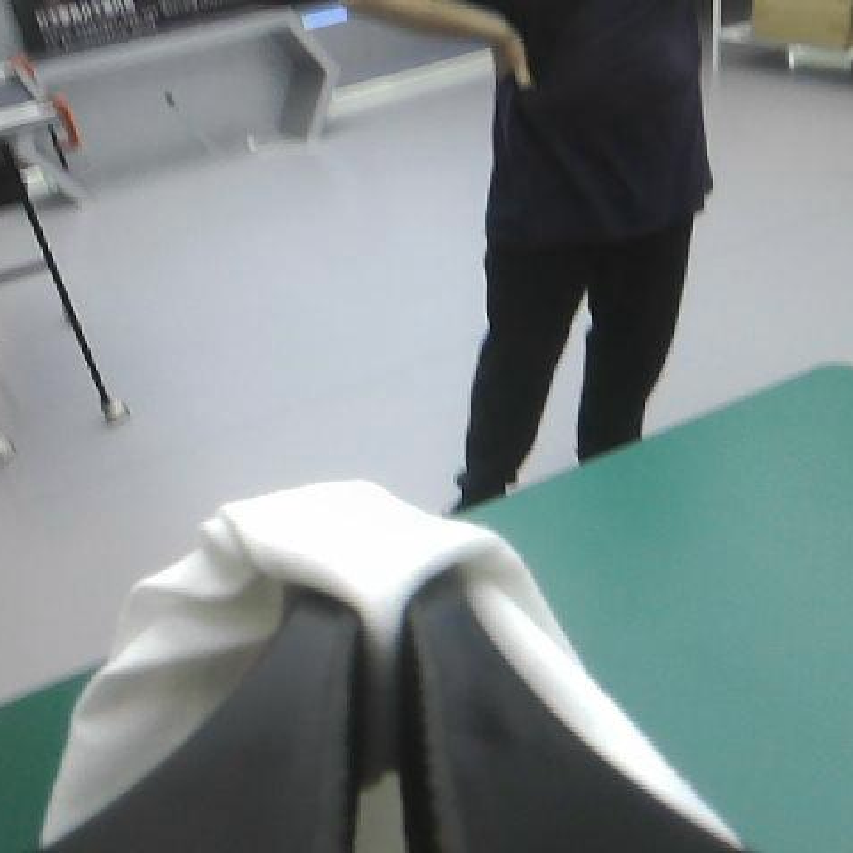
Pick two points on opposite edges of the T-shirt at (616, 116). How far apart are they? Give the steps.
Actual span ~ 33.7 cm
Endpoints: (494, 123), (700, 112)
Apparent span = sqrt((700 - 494)**2 + (123 - 112)**2) = 206 px
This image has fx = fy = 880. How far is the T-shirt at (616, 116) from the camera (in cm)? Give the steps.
Distance from the camera = focal length * actual span / apparent span = 880 * 33.7 / 206 = 144.0 cm
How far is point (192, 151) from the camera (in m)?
5.084
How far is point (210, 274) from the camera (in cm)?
357.0
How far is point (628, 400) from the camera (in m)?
1.786
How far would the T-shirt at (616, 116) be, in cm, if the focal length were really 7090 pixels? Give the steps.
Distance from the camera = focal length * actual span / apparent span = 7090 * 33.7 / 206 = 1159.9 cm
